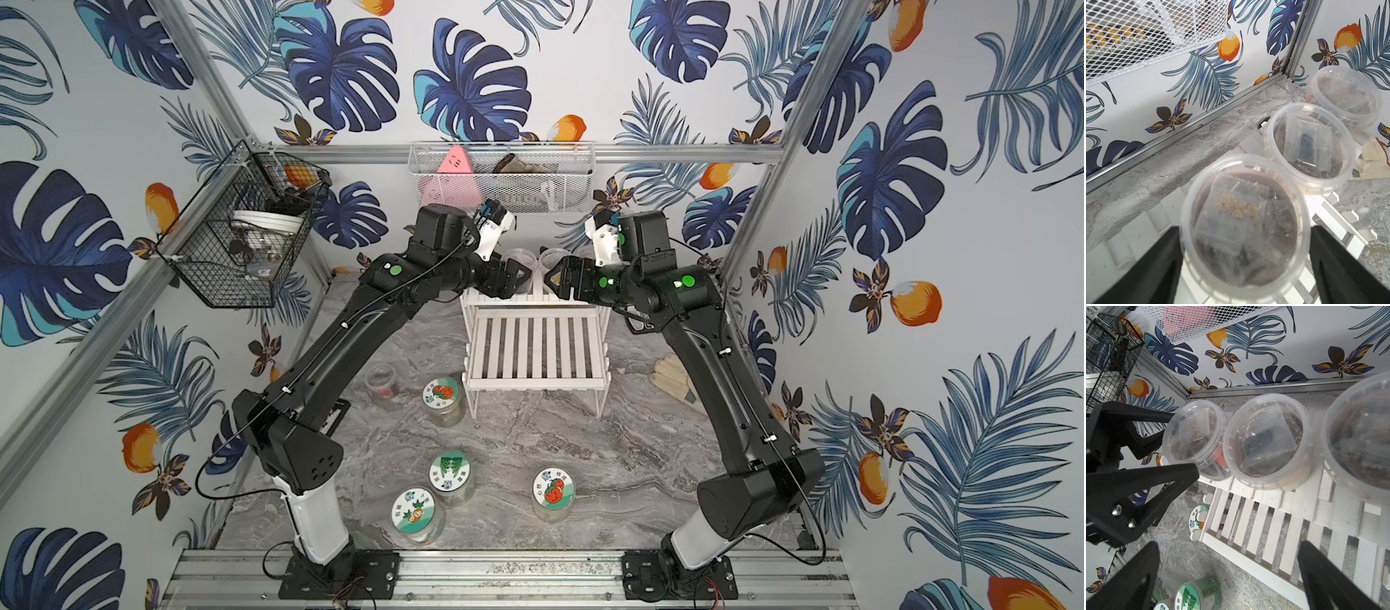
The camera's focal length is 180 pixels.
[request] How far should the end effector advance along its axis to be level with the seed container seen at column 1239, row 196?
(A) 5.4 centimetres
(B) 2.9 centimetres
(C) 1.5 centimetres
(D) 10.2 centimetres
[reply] C
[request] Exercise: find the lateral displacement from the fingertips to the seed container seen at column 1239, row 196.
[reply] Left 0.5 centimetres
